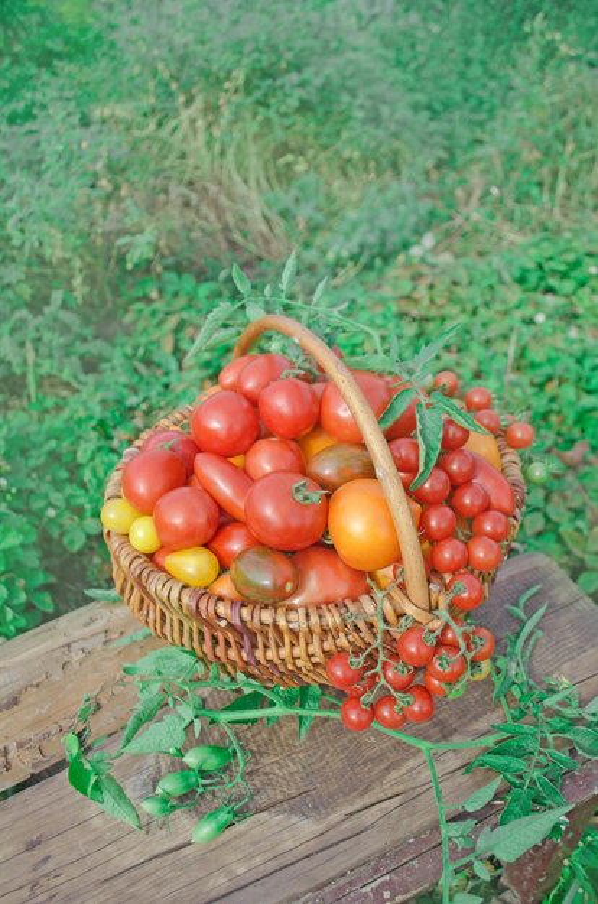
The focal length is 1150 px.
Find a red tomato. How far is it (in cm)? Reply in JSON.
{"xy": [325, 578], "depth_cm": 102.2}
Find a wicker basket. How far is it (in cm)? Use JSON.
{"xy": [280, 624], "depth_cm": 97.9}
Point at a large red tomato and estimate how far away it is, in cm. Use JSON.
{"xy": [286, 510], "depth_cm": 99.6}
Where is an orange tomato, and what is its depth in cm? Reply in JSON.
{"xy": [364, 526], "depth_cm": 98.4}
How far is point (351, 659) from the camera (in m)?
0.972
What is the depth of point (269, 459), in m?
1.071
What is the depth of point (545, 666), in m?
1.151
